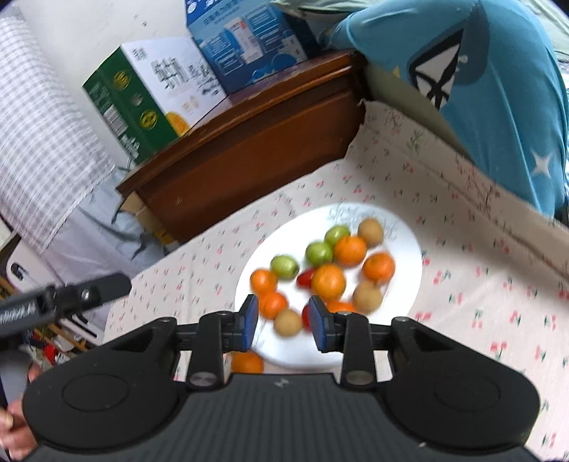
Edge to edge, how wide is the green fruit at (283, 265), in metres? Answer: About 0.031 m.
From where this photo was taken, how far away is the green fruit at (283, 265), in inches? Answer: It's roughly 11.3 in from the lens.
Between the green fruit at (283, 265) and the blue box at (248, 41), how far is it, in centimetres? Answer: Estimated: 51.5 cm.
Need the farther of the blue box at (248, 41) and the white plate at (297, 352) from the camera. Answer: The blue box is further away.
